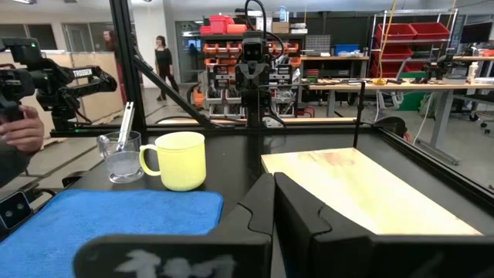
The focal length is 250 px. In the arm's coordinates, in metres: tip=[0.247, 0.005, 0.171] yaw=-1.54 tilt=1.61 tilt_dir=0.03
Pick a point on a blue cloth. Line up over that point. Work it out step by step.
Blue cloth: pixel (85, 215)
Where the gripper would land: below the image
Gap right in the image ≈ -0.273 m
Gap up in the image ≈ 0.230 m
Image right, in the arm's axes = (cos(yaw), sin(yaw)) = (cos(-1.54), sin(-1.54)) = (0.031, -1.000)
Image up, in the arm's axes = (-sin(yaw), cos(yaw)) = (1.000, 0.031)
Move = gap right × image right + gap up × image up = -0.273 × (0.031, -1.000) + 0.230 × (1.000, 0.031) = (0.222, 0.280) m
Target = tip + move = (0.247, 0.005) + (0.222, 0.280) = (0.469, 0.285) m
Length of the move = √(0.222² + 0.280²) = 0.357 m
Lined up before moving (within 0.02 m)? 0.357 ≥ 0.02, so no
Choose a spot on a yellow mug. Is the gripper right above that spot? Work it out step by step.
Yellow mug: pixel (181, 147)
Where the gripper would land: below the image
Gap right in the image ≈ -0.138 m
Gap up in the image ≈ 0.328 m
Image right, in the arm's axes = (cos(yaw), sin(yaw)) = (cos(-1.54), sin(-1.54)) = (0.031, -1.000)
Image up, in the arm's axes = (-sin(yaw), cos(yaw)) = (1.000, 0.031)
Move = gap right × image right + gap up × image up = -0.138 × (0.031, -1.000) + 0.328 × (1.000, 0.031) = (0.324, 0.148) m
Target = tip + move = (0.247, 0.005) + (0.324, 0.148) = (0.571, 0.153) m
Length of the move = √(0.324² + 0.148²) = 0.356 m
Lined up (within 0.02 m)? 0.356 ≥ 0.02, so no
